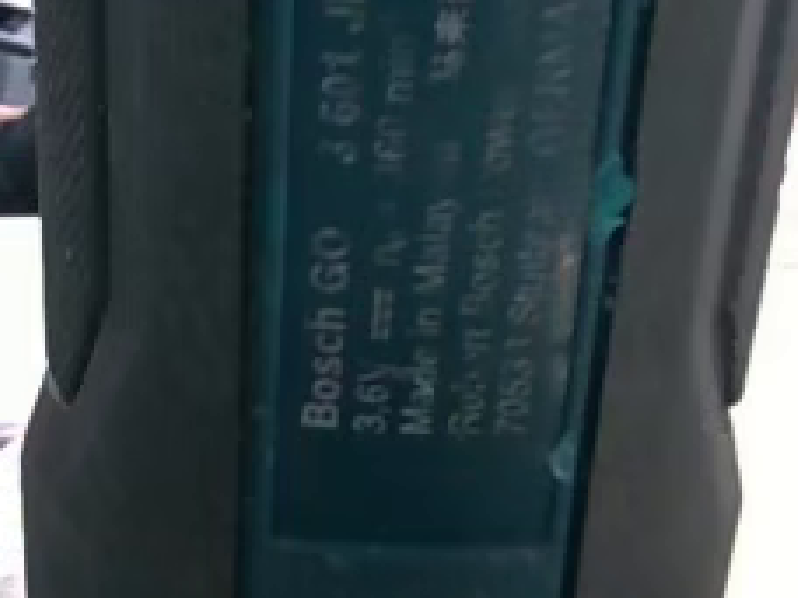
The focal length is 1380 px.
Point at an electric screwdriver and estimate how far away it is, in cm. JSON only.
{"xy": [411, 190], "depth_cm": 5.8}
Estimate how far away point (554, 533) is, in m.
0.062
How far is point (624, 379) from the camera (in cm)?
6.1
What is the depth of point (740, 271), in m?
0.063
